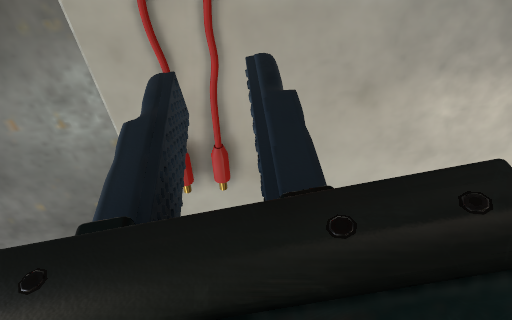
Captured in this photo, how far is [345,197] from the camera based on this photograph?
0.065m

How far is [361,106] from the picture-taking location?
35.4 cm

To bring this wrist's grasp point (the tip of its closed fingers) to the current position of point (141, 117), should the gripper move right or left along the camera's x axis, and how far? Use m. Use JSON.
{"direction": "left", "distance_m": 0.020}

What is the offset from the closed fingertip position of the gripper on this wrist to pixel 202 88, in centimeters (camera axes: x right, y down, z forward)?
(-3.0, -3.2, 18.0)

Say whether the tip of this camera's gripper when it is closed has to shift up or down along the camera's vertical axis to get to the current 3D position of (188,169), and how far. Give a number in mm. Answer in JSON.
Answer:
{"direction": "down", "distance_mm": 37}

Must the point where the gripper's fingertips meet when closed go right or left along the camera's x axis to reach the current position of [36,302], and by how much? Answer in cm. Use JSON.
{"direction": "left", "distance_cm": 1.8}

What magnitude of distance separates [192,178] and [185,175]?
11mm

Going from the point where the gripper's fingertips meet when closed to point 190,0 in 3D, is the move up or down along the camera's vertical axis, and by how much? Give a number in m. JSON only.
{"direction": "up", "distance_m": 0.087}

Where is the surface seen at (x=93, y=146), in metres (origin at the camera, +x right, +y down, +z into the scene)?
(-0.557, -0.046, 1.339)

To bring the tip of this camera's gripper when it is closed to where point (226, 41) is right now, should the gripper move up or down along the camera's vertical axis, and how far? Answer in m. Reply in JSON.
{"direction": "up", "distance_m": 0.064}

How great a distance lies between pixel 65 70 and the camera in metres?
1.154

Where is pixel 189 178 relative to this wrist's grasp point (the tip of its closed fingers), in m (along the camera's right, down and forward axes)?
(-0.048, 0.046, 0.225)

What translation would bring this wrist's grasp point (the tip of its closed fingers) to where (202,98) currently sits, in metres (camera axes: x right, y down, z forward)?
(-0.031, -0.025, 0.186)

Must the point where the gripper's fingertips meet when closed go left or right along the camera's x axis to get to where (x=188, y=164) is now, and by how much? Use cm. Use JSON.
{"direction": "left", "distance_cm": 4.8}

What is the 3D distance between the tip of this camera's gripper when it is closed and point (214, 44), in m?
0.163

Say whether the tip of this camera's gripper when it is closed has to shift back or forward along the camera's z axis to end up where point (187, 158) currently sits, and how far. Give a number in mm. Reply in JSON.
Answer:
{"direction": "forward", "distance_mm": 212}

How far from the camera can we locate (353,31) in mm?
307

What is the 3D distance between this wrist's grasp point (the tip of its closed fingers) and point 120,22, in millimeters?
179

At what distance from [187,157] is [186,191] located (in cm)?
4.4
